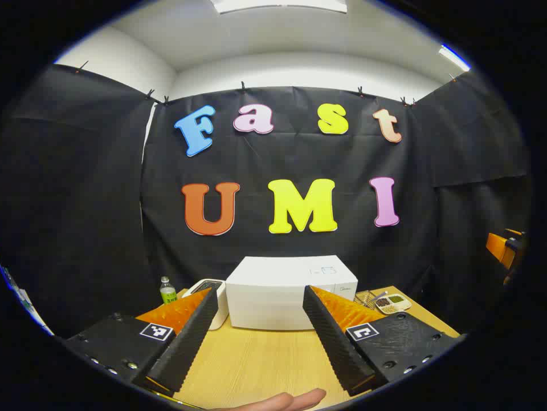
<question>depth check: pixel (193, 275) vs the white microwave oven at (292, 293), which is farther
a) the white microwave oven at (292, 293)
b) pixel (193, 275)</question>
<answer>b</answer>
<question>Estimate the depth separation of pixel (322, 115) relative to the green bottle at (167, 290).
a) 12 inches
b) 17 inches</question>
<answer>b</answer>
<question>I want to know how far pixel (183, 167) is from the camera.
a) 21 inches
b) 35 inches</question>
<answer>b</answer>
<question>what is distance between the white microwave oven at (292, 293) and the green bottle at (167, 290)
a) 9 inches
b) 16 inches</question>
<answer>b</answer>
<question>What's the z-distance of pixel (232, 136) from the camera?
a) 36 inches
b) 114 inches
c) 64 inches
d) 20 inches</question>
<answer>a</answer>
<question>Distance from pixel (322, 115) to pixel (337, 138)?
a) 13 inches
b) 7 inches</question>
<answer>b</answer>
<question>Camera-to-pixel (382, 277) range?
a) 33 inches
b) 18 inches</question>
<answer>a</answer>
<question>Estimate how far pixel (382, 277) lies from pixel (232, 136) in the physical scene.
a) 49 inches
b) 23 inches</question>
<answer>a</answer>
